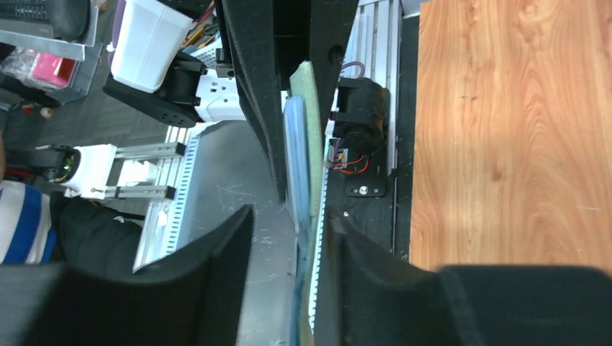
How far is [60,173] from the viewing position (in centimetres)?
77.9

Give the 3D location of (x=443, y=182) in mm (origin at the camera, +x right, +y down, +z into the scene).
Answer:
(213, 18, 470)

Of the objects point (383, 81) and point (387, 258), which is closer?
point (387, 258)

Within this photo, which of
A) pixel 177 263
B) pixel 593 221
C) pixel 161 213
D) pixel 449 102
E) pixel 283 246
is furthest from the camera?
pixel 161 213

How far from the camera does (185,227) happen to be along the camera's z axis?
0.686 m

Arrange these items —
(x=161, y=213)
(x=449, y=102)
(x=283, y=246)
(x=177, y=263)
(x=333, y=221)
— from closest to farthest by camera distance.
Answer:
(x=177, y=263)
(x=333, y=221)
(x=449, y=102)
(x=283, y=246)
(x=161, y=213)

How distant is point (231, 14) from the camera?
0.422ft

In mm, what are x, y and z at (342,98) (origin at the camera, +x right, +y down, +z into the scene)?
(54, -99, 424)

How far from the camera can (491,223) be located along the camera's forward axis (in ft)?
1.396

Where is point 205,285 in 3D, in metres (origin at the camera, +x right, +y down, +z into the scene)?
(-0.022, 0.026, 0.071)

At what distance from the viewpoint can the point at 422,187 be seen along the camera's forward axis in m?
0.483

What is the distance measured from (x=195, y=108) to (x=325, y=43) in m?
0.326

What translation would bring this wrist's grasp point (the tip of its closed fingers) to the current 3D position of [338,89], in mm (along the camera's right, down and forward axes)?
(55, -131, 275)

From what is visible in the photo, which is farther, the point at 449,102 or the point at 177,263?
the point at 449,102

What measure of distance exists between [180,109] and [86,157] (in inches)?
22.32

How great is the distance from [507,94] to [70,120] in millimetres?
3507

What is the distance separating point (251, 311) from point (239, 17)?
524 millimetres

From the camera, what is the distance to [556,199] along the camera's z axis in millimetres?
401

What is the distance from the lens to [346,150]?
55.8 centimetres

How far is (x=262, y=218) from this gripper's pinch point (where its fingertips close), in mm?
459

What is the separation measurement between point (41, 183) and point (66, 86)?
2549 millimetres

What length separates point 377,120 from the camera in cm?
41.9

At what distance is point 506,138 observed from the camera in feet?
1.473

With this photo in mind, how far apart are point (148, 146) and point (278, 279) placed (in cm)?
50.3

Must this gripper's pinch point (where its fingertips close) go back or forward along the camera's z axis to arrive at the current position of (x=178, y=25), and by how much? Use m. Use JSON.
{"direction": "forward", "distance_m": 0.132}

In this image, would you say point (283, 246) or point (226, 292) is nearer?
point (226, 292)

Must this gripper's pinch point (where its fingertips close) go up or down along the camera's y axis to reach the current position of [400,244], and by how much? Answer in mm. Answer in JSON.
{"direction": "down", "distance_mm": 94}
